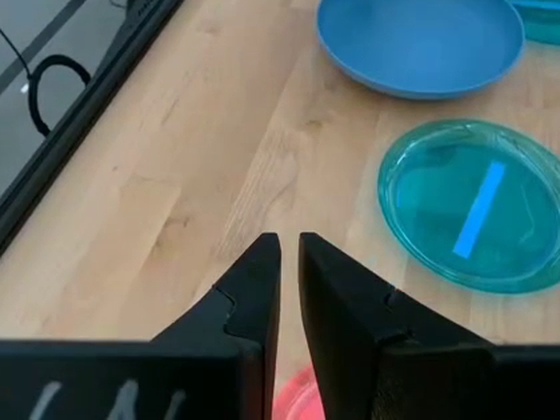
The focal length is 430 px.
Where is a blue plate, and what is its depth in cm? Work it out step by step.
Location: (422, 38)
Endpoints: (318, 32), (523, 32)
Span in pixels = 523 - 318 = 205 px
Real span ≈ 19.5 cm
Distance = focal length · real span / span in pixels = 430 · 19.5 / 205 = 40.9 cm
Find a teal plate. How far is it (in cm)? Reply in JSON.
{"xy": [483, 202], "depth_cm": 34.4}
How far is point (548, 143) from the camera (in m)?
0.372
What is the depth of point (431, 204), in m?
0.345
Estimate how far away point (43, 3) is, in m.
2.010
